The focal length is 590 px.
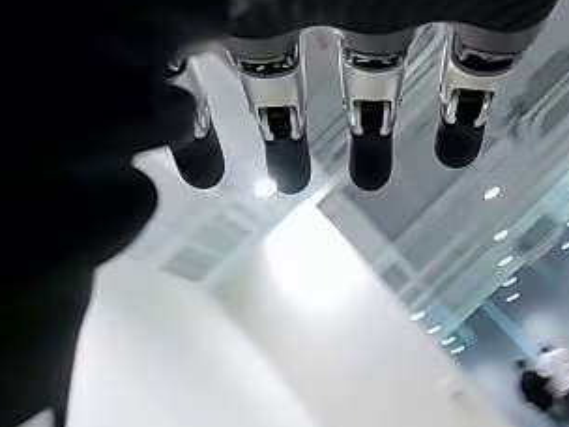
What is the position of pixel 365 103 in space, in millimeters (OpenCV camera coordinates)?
(20, -27, 143)

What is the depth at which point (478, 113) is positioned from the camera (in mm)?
146

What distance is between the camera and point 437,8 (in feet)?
0.262

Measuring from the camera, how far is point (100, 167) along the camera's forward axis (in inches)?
2.33

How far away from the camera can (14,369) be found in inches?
2.41

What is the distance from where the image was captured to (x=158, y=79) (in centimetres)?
5.9

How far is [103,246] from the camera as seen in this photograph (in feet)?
0.202

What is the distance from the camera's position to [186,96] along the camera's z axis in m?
0.066

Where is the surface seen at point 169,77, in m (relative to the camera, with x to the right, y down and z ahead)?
(-0.011, -0.014, 0.062)

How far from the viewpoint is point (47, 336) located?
63 millimetres

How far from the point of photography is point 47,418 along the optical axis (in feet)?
0.219
